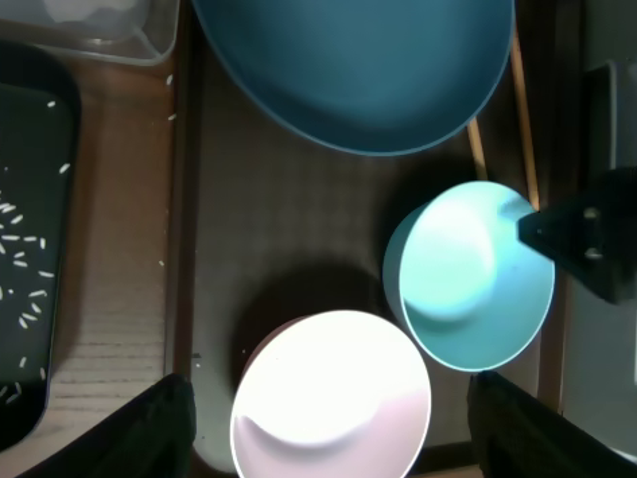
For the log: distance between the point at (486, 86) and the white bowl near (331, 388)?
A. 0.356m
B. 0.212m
B. 0.212m
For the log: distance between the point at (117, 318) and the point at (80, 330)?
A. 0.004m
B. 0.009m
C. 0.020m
C. 0.020m
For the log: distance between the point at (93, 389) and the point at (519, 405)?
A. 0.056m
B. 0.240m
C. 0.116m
B. 0.240m
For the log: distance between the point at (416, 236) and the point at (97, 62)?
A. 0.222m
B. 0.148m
A. 0.222m
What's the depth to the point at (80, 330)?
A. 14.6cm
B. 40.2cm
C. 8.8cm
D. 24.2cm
D. 24.2cm
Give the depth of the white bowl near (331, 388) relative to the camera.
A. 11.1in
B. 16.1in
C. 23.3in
A. 11.1in
